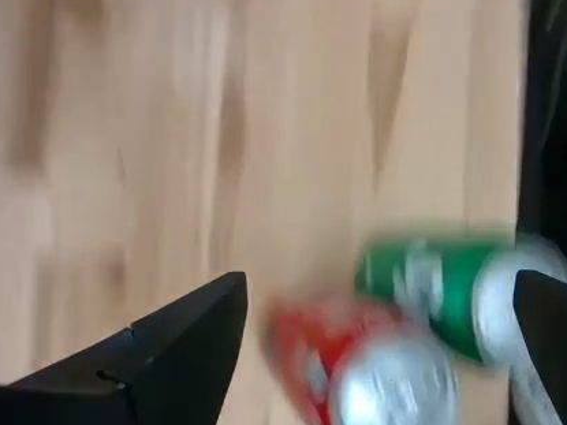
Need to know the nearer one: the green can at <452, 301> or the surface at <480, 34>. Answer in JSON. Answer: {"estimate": "green can at <452, 301>"}
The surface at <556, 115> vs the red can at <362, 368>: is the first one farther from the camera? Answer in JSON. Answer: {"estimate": true}
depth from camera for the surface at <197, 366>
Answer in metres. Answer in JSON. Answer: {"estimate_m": 0.082}
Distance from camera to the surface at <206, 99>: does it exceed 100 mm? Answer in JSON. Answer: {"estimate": true}
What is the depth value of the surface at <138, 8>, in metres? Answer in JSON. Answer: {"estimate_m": 0.269}
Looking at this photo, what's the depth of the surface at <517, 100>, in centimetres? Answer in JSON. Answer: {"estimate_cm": 33.5}
